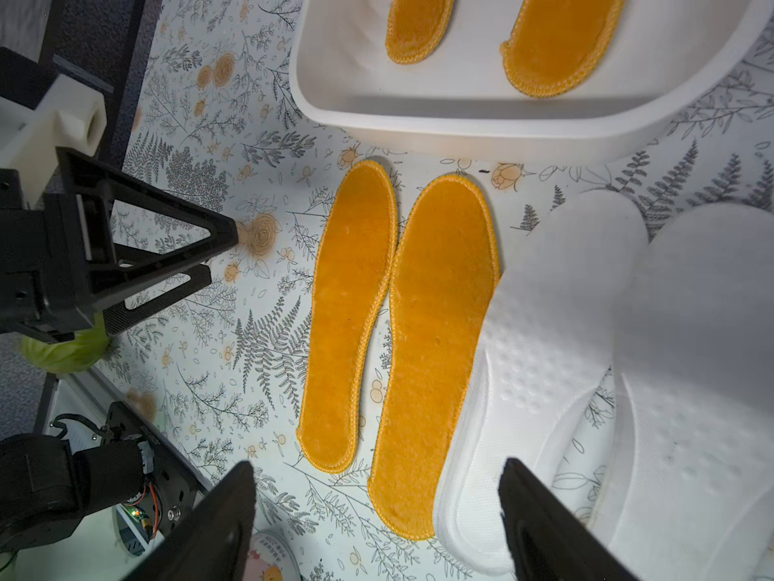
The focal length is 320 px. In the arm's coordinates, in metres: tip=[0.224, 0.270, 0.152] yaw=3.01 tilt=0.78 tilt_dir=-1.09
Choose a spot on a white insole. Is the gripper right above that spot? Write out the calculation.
White insole: at (550, 352)
Where the gripper would land: (478, 407)
Gap right in the image ≈ 0.043 m
Gap up in the image ≈ 0.034 m
Image right, in the arm's axes = (cos(yaw), sin(yaw)) = (cos(3.01), sin(3.01)) = (-0.991, 0.131)
Image up, in the arm's axes = (-sin(yaw), cos(yaw)) = (-0.131, -0.991)
Move = gap right × image right + gap up × image up = 0.043 × (-0.991, 0.131) + 0.034 × (-0.131, -0.991) = (-0.047, -0.028) m
Target = tip + move = (0.224, 0.270) + (-0.047, -0.028) = (0.177, 0.242) m
Length of the move = √((-0.047)² + (-0.028)²) = 0.055 m
Lined up (within 0.02 m)? 0.055 ≥ 0.02, so no
